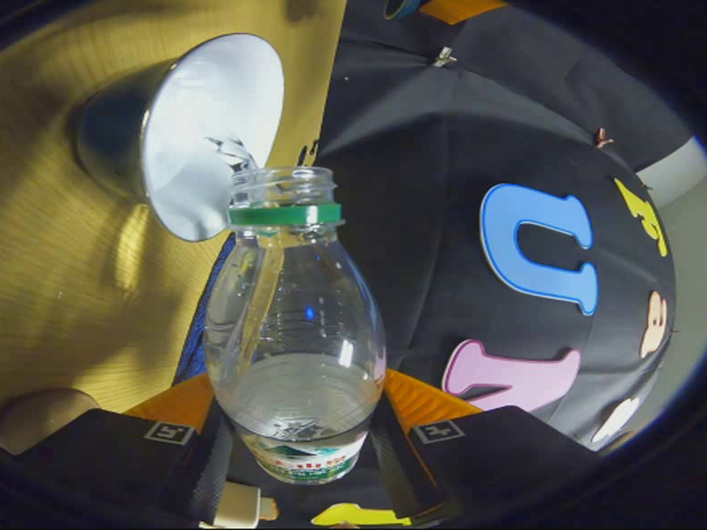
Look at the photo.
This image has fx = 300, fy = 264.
<question>What's the 3D distance the surface at (433, 404) to the surface at (206, 466)?</question>
<answer>Approximately 87 millimeters.</answer>
<question>What's the camera's distance to the surface at (281, 321)?</question>
<answer>Close to 80 millimeters.</answer>
<question>dist the surface at (285, 342) to the surface at (496, 369)?</question>
<answer>My estimate is 430 millimeters.</answer>
<question>Judging from the image, how far is the surface at (281, 321) from the surface at (409, 445)?</question>
<answer>Roughly 62 millimeters in a straight line.</answer>
<question>Depth estimate for the surface at (375, 399), please.</question>
<answer>I'd say 99 millimeters.</answer>
